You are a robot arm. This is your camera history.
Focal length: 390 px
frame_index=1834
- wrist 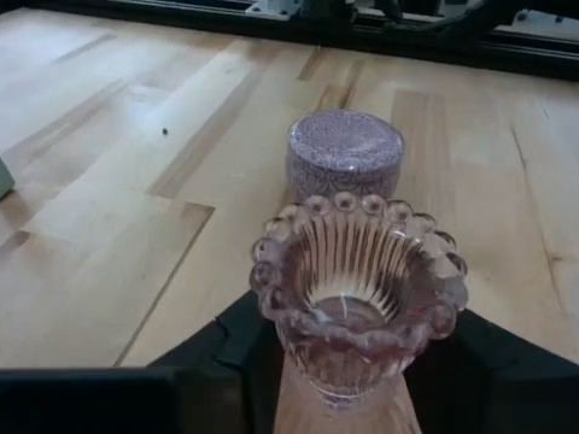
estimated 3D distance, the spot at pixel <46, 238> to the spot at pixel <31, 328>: 54 millimeters
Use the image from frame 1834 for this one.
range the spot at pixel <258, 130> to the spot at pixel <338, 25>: 202 millimeters
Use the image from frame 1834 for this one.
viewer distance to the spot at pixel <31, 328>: 157 millimeters
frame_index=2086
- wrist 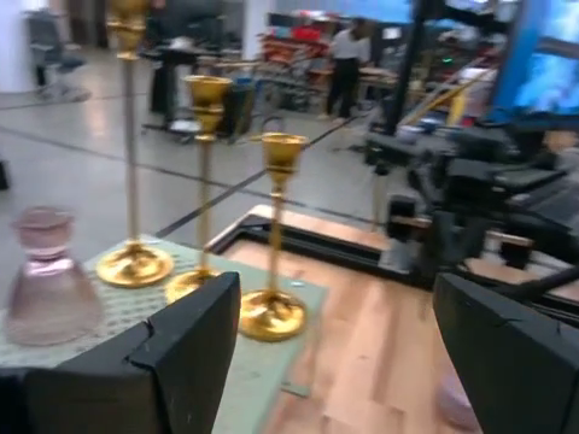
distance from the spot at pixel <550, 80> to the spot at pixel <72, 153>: 3744 millimeters
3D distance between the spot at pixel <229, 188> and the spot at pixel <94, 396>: 3302 millimeters
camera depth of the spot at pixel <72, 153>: 3606 millimeters
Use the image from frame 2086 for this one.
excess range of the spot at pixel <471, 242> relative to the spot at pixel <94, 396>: 425 millimeters
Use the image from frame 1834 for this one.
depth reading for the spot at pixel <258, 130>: 280 millimeters
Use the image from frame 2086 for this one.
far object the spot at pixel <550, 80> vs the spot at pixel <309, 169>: the spot at pixel <309, 169>
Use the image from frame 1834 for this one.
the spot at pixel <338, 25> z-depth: 408 millimeters
